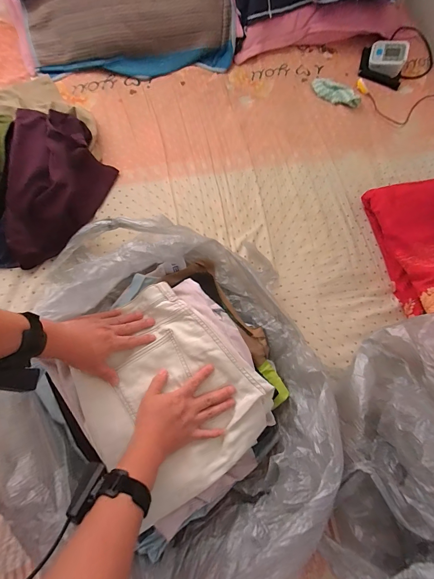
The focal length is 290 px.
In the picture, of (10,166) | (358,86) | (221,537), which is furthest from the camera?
(358,86)

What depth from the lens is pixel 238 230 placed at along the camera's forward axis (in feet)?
2.548

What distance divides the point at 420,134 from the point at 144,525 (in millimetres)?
1253

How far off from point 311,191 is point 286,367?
20.02 inches

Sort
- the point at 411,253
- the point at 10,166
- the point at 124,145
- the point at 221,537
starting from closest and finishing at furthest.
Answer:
1. the point at 221,537
2. the point at 10,166
3. the point at 411,253
4. the point at 124,145

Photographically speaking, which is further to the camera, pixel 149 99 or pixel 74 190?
pixel 149 99

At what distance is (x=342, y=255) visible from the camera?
30.63 inches

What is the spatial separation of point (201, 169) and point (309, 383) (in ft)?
2.082

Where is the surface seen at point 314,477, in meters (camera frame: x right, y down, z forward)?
(0.158, 0.306, 0.476)

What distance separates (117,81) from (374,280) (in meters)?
0.998

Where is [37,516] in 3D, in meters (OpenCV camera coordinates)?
(-0.278, 0.352, 0.453)

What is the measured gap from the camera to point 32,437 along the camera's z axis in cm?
51.5

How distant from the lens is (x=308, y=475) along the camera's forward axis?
0.474 m

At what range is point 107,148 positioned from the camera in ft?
2.792

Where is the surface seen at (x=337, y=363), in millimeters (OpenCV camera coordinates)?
(279, 171, 678)

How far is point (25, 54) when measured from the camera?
3.213 feet

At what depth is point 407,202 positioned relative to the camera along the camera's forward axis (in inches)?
28.90

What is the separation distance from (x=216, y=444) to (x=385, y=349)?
0.402m

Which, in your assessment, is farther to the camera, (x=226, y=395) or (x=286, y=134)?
(x=286, y=134)

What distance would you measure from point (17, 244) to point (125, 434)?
0.468 m

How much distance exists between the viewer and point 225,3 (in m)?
0.943

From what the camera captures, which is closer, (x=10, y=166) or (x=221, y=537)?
(x=221, y=537)

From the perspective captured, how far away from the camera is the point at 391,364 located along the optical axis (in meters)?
0.634
